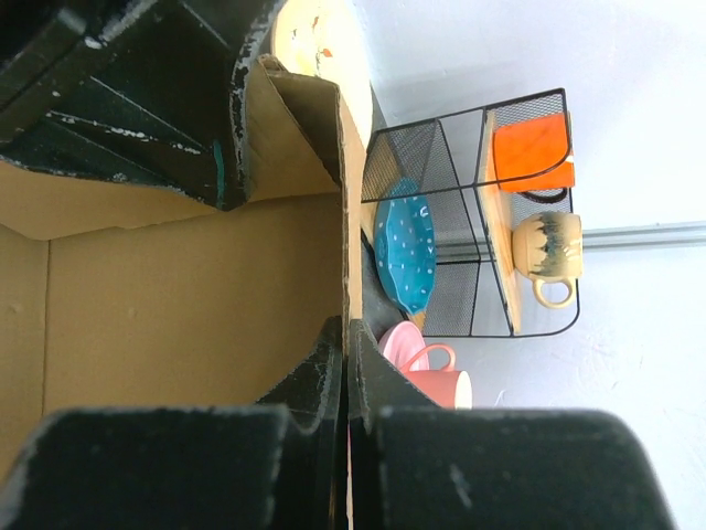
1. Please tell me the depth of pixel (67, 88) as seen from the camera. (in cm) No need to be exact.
9
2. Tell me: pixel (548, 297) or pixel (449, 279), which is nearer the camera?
pixel (548, 297)
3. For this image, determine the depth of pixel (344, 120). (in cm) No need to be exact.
15
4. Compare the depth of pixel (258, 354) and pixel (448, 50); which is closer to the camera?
pixel (258, 354)
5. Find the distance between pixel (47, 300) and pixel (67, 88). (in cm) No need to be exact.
18
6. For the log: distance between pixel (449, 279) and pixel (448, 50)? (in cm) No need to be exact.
37
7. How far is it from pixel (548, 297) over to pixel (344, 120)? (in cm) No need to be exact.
57
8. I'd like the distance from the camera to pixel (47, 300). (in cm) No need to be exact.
23
